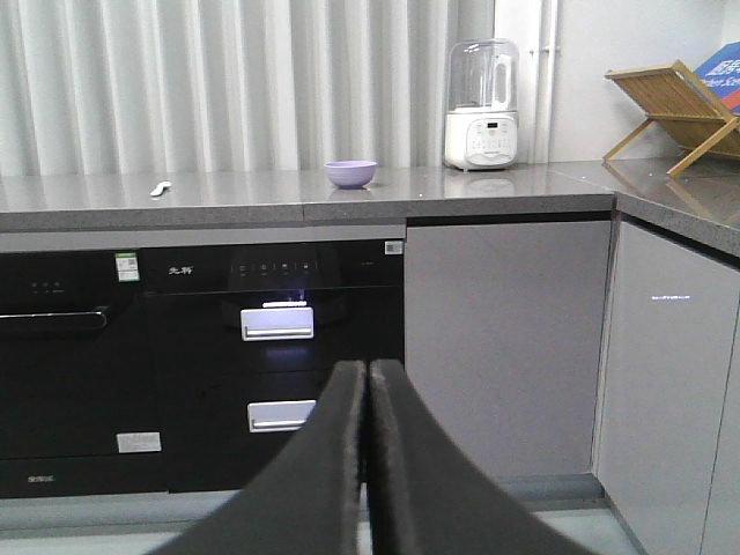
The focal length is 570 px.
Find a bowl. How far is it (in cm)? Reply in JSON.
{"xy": [348, 174], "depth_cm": 136.9}
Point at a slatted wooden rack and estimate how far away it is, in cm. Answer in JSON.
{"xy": [674, 98], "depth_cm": 149.9}
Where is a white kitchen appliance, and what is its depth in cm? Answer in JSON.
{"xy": [481, 126], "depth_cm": 161.2}
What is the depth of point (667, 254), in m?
1.06
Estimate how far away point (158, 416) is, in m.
1.36
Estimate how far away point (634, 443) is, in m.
1.24
